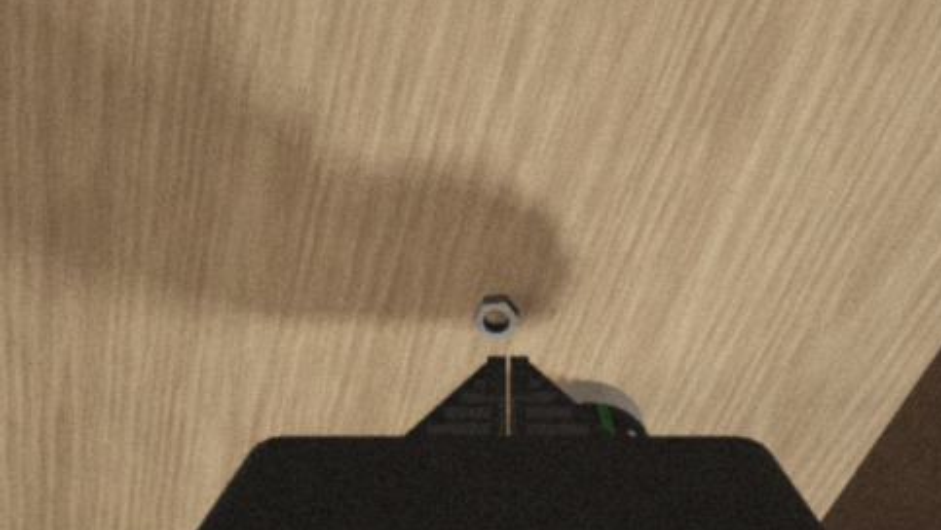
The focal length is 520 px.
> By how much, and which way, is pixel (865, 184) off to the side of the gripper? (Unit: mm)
134 millimeters to the right
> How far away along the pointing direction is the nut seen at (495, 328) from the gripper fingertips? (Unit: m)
about 0.052 meters
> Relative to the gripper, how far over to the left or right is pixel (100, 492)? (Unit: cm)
20.0 centimeters to the left
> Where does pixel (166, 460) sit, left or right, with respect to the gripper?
left
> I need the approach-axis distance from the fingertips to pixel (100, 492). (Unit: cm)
about 6.2 centimeters
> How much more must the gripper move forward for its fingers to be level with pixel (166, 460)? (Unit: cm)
about 6.1 centimeters
